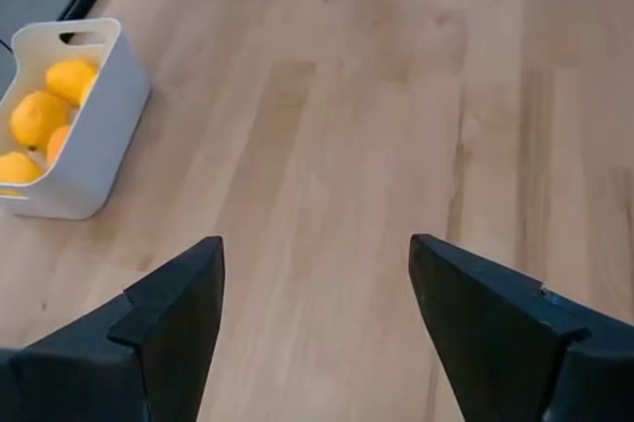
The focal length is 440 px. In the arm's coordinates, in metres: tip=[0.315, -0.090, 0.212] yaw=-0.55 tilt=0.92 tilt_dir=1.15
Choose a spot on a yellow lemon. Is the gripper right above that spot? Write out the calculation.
Yellow lemon: at (39, 114)
Where the gripper would land: (347, 382)
Offset right in the image ≈ -0.290 m
Offset up in the image ≈ 0.257 m
Image right, in the arm's axes = (cos(yaw), sin(yaw)) = (cos(-0.55), sin(-0.55)) = (0.853, -0.523)
Image up, in the arm's axes = (-sin(yaw), cos(yaw)) = (0.523, 0.853)
Move = offset right × image right + offset up × image up = -0.290 × (0.853, -0.523) + 0.257 × (0.523, 0.853) = (-0.113, 0.371) m
Target = tip + move = (0.315, -0.090) + (-0.113, 0.371) = (0.202, 0.281) m
Length of the move = √((-0.113)² + 0.371²) = 0.388 m
Lined up (within 0.02 m)? 0.388 ≥ 0.02, so no
